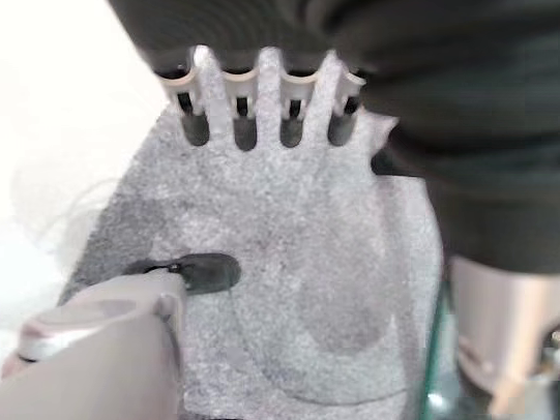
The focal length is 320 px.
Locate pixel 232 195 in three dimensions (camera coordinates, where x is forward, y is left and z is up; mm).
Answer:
(622, 92, 29)

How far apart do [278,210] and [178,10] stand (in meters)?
0.57

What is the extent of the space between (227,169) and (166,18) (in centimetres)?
56.3

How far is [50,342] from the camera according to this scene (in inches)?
7.68

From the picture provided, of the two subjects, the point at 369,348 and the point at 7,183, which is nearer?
the point at 7,183

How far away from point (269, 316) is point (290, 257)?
11.9 cm

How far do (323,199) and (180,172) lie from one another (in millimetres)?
286

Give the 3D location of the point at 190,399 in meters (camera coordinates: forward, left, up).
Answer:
(0.567, 0.158, -0.338)

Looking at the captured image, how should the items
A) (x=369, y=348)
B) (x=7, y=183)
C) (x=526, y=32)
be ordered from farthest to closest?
1. (x=369, y=348)
2. (x=7, y=183)
3. (x=526, y=32)

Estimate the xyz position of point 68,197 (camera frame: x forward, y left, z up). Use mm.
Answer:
(555, 367, 22)

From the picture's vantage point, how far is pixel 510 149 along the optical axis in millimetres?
45

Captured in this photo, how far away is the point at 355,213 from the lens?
26.90 inches

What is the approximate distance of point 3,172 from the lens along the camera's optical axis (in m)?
0.54

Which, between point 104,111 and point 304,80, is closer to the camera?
point 304,80

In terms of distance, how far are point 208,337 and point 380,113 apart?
1.966ft

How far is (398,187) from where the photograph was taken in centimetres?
71.7

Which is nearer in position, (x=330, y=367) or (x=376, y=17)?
(x=376, y=17)

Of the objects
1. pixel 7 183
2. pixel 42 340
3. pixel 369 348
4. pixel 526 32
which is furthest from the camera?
pixel 369 348

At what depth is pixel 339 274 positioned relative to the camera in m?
0.66

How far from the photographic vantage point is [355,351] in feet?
2.13

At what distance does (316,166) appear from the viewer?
0.67 m

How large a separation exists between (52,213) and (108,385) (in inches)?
19.92

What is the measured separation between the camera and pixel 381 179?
708mm
